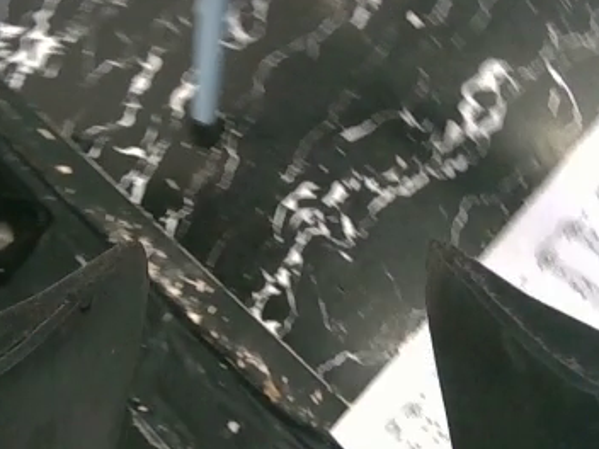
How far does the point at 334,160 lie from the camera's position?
392 millimetres

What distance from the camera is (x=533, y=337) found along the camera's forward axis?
9.3 cm

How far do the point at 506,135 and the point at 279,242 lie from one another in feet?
0.469

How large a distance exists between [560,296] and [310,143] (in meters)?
0.162

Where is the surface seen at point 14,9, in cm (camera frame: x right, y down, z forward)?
(-21.5, -16.2, 48.6)

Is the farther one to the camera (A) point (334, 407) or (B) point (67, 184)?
(B) point (67, 184)

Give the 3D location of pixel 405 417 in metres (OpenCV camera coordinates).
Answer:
(0.057, 0.104, 0.371)

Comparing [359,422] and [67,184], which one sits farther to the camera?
[67,184]

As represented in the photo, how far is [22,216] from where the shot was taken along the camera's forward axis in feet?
1.529

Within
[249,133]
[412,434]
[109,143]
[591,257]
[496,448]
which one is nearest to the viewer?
[496,448]

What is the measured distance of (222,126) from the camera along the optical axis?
419 millimetres

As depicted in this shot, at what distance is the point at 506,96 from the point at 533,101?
0.014 meters

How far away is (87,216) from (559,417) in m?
0.422

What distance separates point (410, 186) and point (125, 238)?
0.200 m

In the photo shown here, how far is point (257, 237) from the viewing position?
16.01 inches

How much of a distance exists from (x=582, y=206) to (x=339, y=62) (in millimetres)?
158

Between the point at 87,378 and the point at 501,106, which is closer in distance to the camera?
the point at 87,378

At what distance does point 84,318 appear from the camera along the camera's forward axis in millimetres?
107

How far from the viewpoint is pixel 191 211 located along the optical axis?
1.391ft

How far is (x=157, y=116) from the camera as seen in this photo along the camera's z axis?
1.432 feet

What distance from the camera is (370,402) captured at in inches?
14.87

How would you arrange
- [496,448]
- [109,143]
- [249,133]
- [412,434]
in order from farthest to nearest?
[109,143] > [249,133] > [412,434] > [496,448]

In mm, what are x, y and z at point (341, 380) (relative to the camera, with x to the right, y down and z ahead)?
(23, 87, 384)
